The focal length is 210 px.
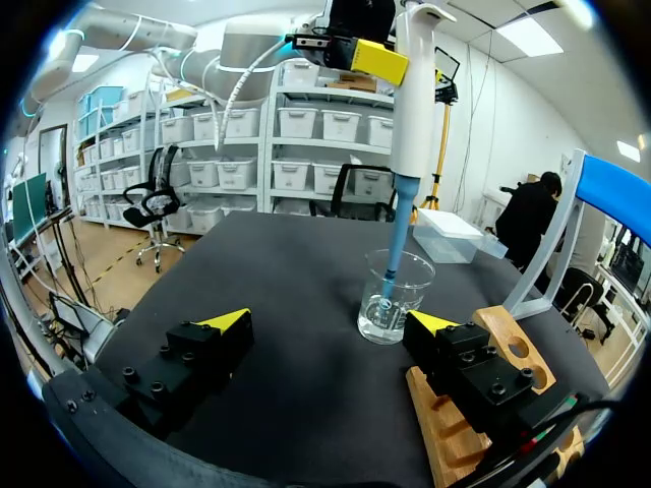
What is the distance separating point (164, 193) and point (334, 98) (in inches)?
60.72

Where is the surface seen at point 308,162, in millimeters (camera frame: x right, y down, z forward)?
(-174, -626, 1703)

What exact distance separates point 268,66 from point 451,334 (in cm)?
39.1

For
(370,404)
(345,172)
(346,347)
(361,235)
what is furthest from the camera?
(345,172)

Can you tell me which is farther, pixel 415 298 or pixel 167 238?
pixel 167 238

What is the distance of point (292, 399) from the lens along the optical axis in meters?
0.13

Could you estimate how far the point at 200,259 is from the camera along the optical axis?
0.986 ft

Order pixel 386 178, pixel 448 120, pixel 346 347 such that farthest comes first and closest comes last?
pixel 448 120
pixel 386 178
pixel 346 347

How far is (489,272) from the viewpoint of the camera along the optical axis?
335 mm

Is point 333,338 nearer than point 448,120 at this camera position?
Yes

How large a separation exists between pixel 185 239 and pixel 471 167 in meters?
3.21

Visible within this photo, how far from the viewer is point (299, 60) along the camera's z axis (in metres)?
1.20

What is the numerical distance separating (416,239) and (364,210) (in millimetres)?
963

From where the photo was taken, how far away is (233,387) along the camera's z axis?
0.436 feet

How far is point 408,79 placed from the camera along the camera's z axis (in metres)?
0.10

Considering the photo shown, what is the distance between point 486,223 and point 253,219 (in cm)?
253.4

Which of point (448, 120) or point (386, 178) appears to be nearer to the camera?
point (386, 178)

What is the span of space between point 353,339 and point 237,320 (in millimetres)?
149

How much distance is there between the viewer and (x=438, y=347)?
72 millimetres

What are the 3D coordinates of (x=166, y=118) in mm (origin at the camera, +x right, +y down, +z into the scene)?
(-1864, -1361, 1626)

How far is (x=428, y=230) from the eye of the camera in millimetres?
392

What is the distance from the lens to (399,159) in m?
0.13

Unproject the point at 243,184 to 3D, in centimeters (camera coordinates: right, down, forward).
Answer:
(-68.5, -42.3, 157.9)
